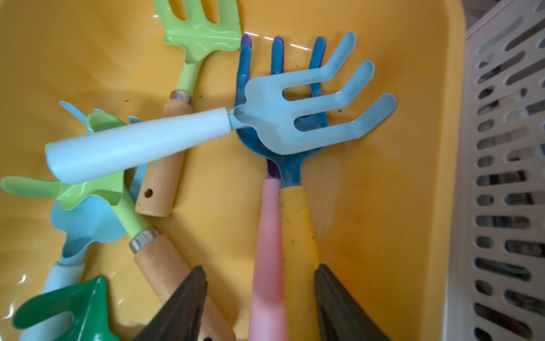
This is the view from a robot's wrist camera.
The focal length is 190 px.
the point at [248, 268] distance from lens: 14 centimetres
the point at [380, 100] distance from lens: 13 centimetres
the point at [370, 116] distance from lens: 13 centimetres
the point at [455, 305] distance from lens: 13 centimetres
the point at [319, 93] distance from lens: 15 centimetres
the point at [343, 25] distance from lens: 14 centimetres
